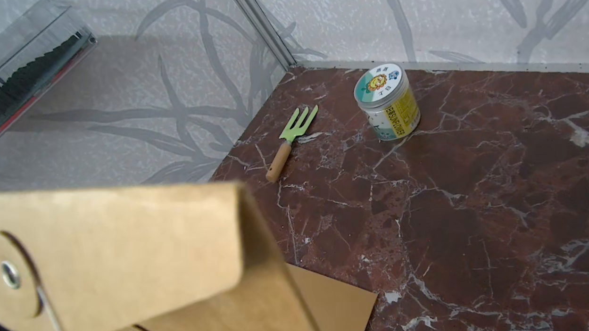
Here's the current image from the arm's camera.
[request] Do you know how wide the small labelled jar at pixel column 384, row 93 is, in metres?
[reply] 0.078
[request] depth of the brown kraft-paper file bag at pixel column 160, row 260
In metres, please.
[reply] 0.058
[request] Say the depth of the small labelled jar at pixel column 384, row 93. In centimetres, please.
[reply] 47.2
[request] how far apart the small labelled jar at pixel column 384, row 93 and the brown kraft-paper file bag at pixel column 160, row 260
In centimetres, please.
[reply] 45.2
